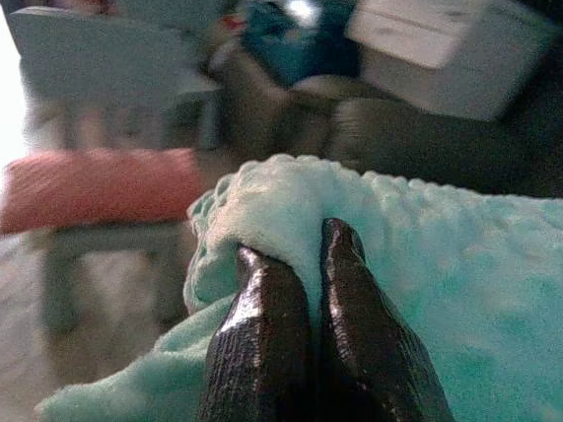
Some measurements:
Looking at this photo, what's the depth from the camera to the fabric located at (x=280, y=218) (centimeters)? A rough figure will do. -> 9
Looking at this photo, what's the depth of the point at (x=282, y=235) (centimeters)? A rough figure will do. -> 8
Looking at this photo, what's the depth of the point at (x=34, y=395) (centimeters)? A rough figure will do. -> 80
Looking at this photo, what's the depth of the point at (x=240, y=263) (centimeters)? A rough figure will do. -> 9
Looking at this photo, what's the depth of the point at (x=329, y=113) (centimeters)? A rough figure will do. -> 101
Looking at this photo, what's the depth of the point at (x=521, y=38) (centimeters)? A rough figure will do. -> 94
